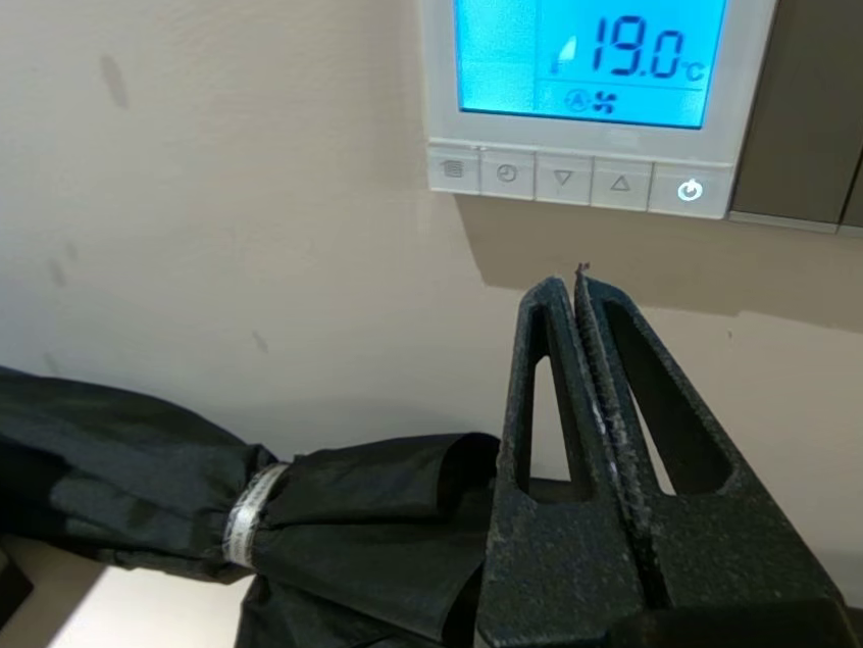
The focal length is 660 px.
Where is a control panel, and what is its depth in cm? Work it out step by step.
Location: (751, 82)
Endpoints: (425, 89), (756, 89)
Span in the image = 756 - 425 = 331 px
Real span ≈ 8.4 cm
Depth = focal length * real span / span in the image = 660 * 8.4 / 331 = 16.7 cm
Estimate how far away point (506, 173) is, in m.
0.188
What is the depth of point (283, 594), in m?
0.253
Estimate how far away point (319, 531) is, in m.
0.249
